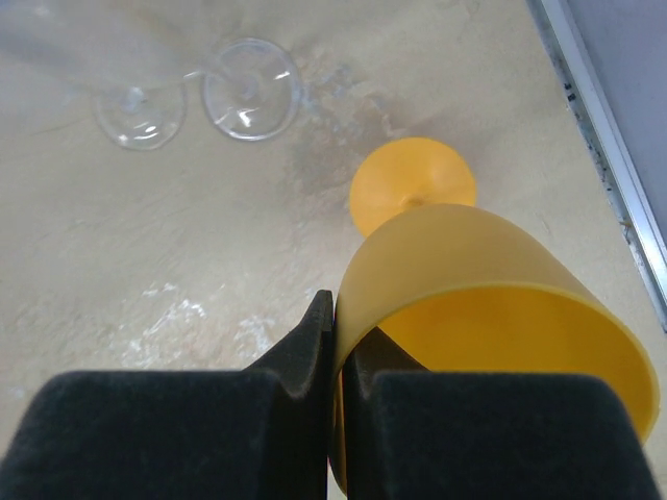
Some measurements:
**Question:** I want the one farther from the camera, the spot at (190,269) or the spot at (560,75).
Options: the spot at (560,75) | the spot at (190,269)
**Answer:** the spot at (190,269)

**Question:** Range to the spot at (108,192)?
Options: 140mm | 305mm
**Answer:** 305mm

**Question:** depth from camera for the spot at (202,221)
Options: 303mm | 629mm
**Answer:** 303mm

**Question:** What's the distance from my viewpoint to the spot at (110,229)?
Options: 448mm | 310mm
**Answer:** 310mm

